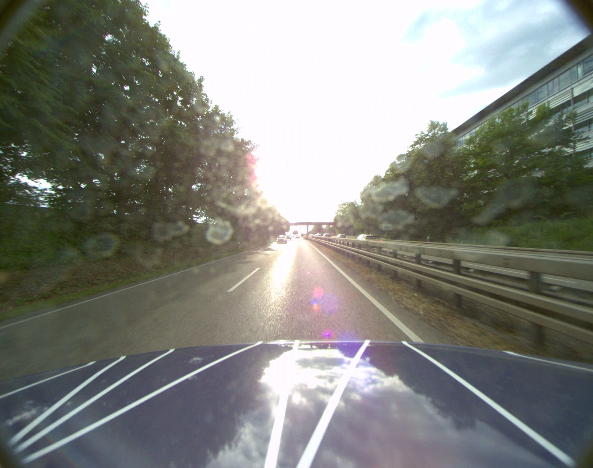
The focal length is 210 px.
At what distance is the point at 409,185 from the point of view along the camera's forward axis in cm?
3030

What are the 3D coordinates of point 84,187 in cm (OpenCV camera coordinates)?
(-1257, -288, 1225)

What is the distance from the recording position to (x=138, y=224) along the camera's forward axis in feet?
47.3

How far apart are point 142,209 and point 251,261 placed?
347 inches

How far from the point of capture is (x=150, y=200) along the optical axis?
1513 cm

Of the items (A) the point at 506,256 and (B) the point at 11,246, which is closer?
(B) the point at 11,246

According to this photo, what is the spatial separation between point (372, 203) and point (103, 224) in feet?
115

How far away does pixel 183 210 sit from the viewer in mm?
19384

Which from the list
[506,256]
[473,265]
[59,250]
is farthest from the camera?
[506,256]

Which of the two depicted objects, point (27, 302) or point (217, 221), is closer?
point (27, 302)

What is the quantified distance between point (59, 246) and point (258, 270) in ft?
29.3

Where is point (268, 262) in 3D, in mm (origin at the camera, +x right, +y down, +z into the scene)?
(-1751, 1592, 12597)

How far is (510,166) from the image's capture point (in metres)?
24.1

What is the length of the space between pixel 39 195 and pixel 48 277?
3.80 metres

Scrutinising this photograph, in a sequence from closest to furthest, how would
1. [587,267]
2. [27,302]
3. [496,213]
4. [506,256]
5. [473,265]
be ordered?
[473,265] < [27,302] < [587,267] < [506,256] < [496,213]

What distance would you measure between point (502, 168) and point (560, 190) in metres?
5.69

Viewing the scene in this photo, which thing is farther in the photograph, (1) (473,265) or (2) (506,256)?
(2) (506,256)

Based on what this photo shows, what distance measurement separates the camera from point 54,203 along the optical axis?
10.5 meters

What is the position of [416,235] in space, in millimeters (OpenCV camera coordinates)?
(17044, -137, 29749)

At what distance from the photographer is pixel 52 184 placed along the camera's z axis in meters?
9.91

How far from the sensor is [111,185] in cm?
1180

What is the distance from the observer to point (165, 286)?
293 inches

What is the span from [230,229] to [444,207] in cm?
2814
